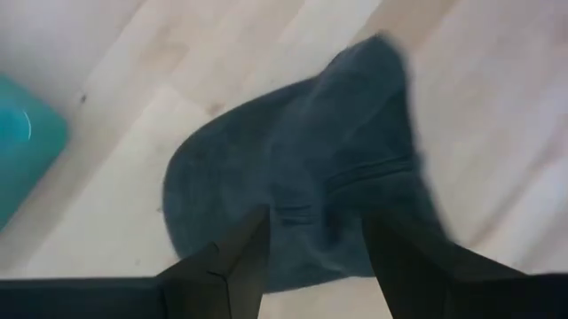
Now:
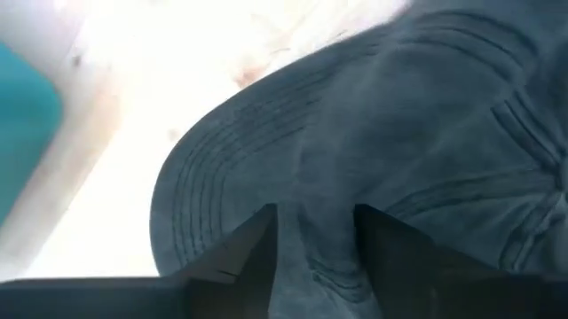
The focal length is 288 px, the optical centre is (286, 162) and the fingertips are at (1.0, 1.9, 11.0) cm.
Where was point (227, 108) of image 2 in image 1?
[215, 123]
